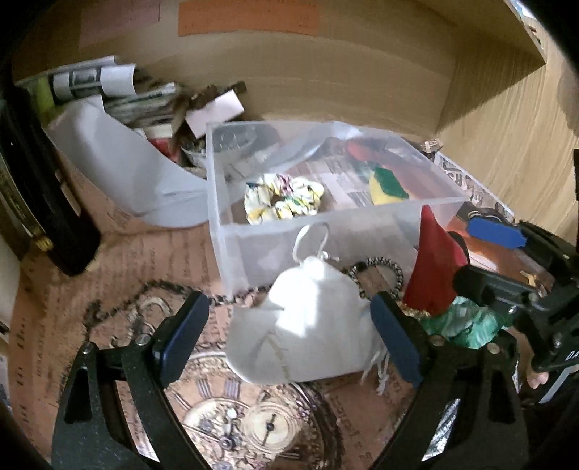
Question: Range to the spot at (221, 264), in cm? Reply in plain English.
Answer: The range from the camera to the spot at (221, 264) is 12 cm.

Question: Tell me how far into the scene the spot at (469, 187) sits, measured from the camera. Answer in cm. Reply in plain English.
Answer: As far as I can tell, the spot at (469, 187) is 33 cm from the camera.

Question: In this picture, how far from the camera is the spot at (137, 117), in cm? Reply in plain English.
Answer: As far as I can tell, the spot at (137, 117) is 17 cm from the camera.

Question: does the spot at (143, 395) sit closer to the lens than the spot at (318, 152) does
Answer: Yes.

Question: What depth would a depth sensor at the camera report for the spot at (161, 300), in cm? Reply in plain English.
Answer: As far as I can tell, the spot at (161, 300) is 15 cm from the camera.

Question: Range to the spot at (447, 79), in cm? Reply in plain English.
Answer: Relative to the camera, the spot at (447, 79) sits at a depth of 29 cm.

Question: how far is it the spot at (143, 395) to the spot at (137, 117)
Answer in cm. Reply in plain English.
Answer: The estimated distance from the spot at (137, 117) to the spot at (143, 395) is 24 cm.

